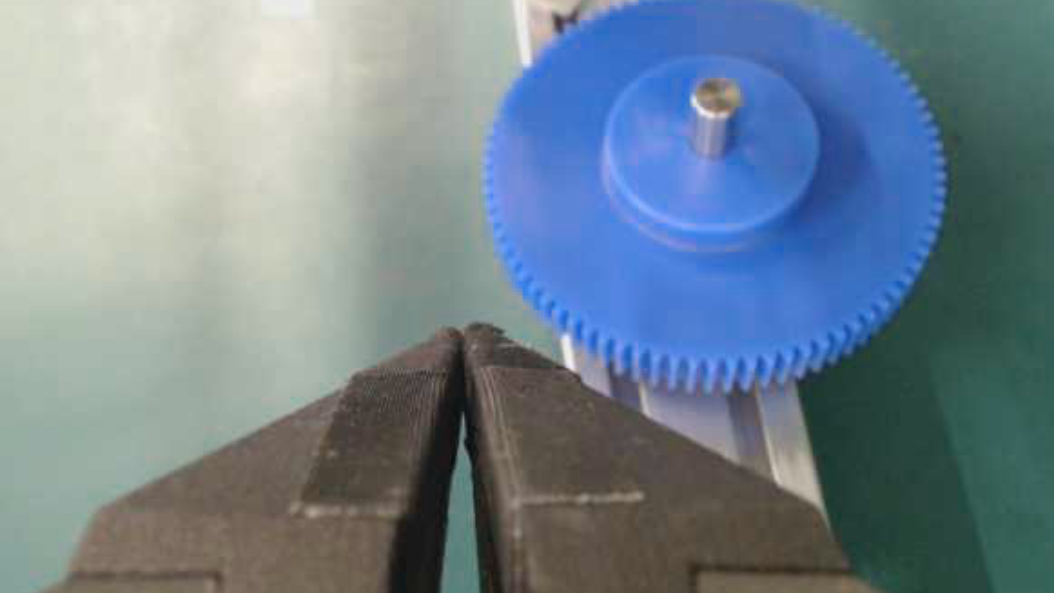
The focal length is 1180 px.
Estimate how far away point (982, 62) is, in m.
0.381
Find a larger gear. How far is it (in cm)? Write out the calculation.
Position in the image: (741, 269)
Edge pixels: (485, 192), (944, 192)
Size in pixels = 944 - 485 = 459 px
Actual size ~ 11.9 cm
Depth = focal length * actual size / size in pixels = 1180 * 11.9 / 459 = 30.6 cm
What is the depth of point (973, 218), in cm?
35.6
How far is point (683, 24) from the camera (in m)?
0.332
